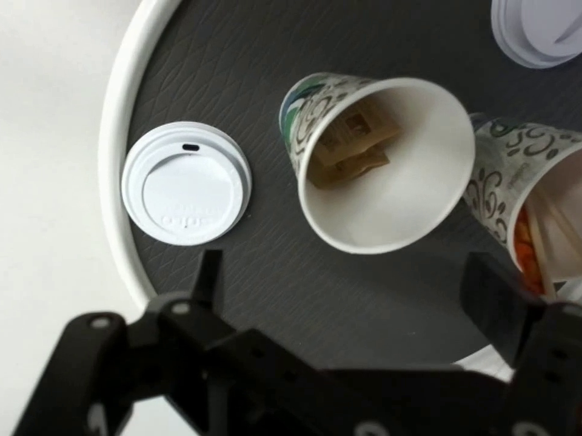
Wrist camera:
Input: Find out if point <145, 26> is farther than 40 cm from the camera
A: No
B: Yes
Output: A
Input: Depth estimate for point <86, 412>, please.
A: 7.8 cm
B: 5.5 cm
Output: A
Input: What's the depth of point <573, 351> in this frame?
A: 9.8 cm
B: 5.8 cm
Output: A
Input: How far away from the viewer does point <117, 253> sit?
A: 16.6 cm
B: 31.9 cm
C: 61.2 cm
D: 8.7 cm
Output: B
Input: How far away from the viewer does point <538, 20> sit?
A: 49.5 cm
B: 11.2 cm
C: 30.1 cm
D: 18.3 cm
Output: C
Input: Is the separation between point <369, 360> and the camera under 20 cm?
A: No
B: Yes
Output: A
